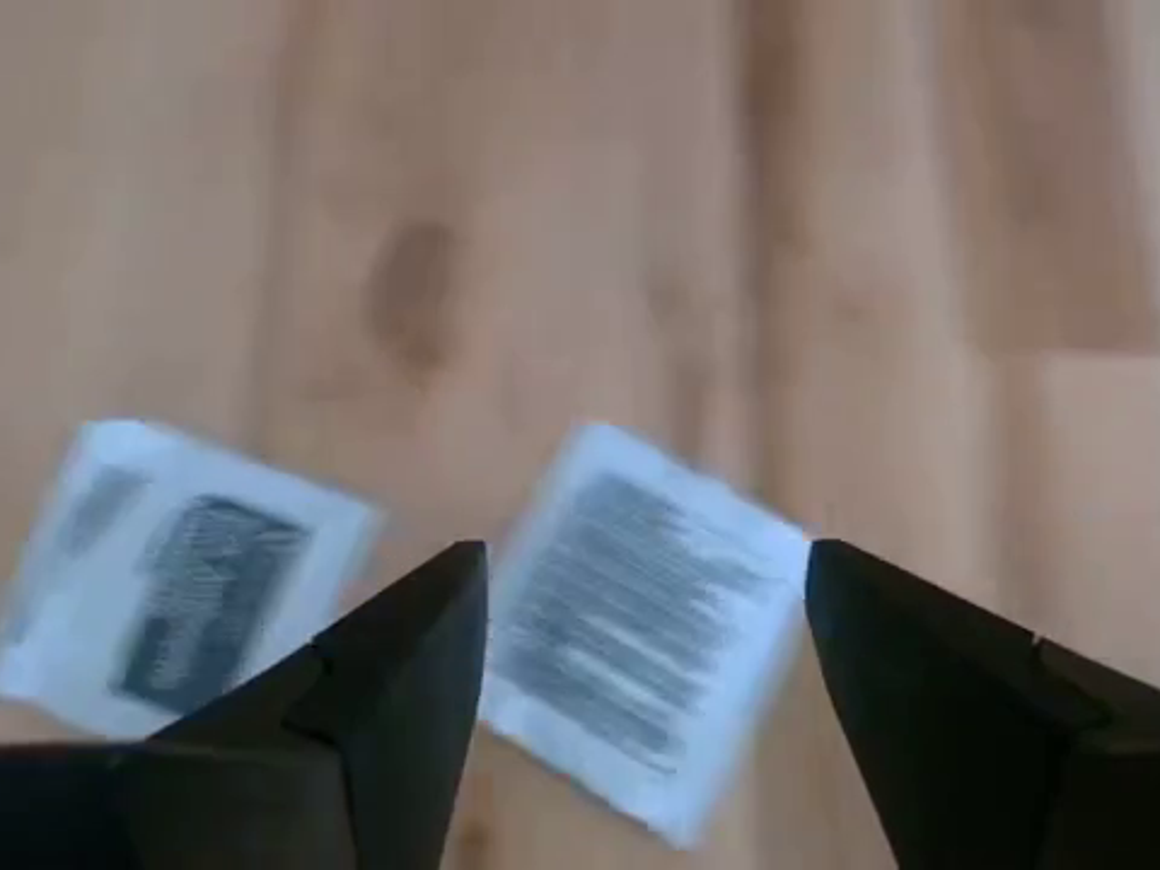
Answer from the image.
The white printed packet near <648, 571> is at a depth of 14.2 cm.
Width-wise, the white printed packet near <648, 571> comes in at 5.4 cm.
